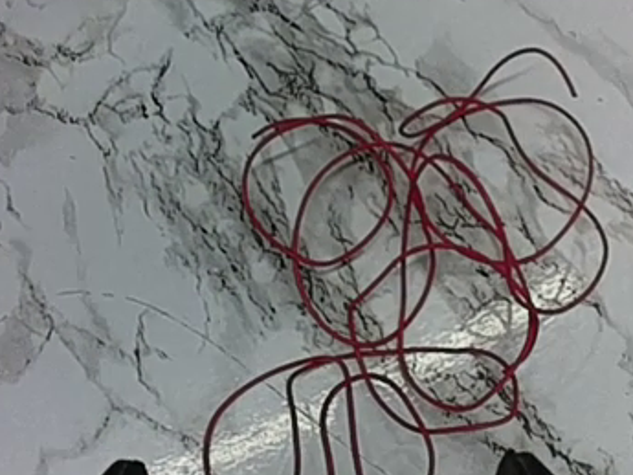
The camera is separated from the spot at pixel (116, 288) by 23.9 cm.
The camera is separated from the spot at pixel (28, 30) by 27.7 cm.
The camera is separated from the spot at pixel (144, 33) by 27.1 cm.
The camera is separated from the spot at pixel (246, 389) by 22.6 cm.
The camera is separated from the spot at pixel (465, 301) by 22.9 cm.
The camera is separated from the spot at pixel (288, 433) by 22.1 cm.
